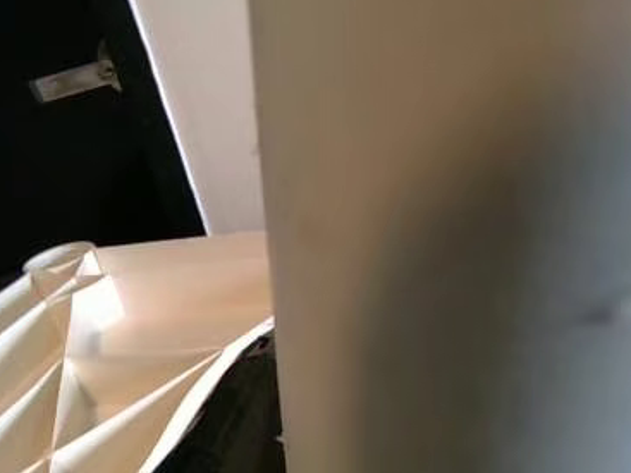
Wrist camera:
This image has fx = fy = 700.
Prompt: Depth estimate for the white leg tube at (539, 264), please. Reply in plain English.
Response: Close to 5.1 cm.

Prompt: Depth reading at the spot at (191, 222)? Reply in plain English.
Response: Looks like 74.1 cm.

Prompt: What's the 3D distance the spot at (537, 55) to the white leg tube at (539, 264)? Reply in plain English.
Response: Roughly 1.5 cm in a straight line.

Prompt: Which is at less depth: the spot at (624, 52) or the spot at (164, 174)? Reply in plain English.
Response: The spot at (624, 52) sits closer.

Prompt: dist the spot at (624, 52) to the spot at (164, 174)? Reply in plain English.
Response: roughly 71.4 cm

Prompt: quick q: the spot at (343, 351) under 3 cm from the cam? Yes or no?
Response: No

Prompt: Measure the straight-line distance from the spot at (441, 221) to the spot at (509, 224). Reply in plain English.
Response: It's about 0.5 cm.

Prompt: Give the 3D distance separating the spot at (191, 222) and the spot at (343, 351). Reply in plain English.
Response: The distance is about 69.3 cm.

